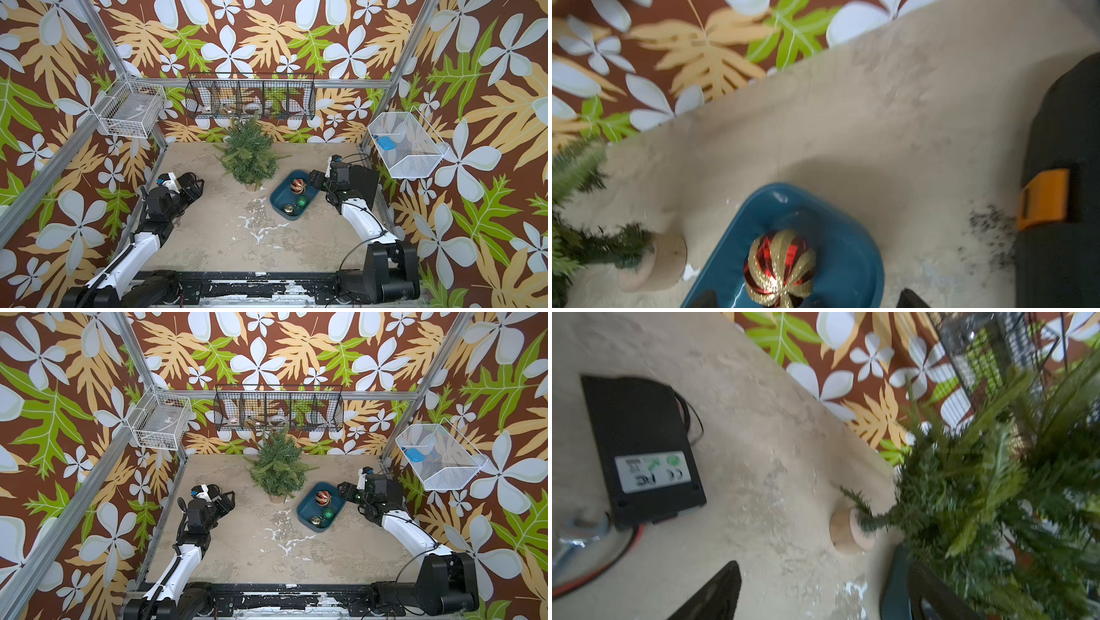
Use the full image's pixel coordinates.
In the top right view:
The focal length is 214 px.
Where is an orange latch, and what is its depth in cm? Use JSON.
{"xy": [1043, 199], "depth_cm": 16.0}
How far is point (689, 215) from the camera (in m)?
0.361
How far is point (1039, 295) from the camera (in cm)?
14.7
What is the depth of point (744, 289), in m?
0.266
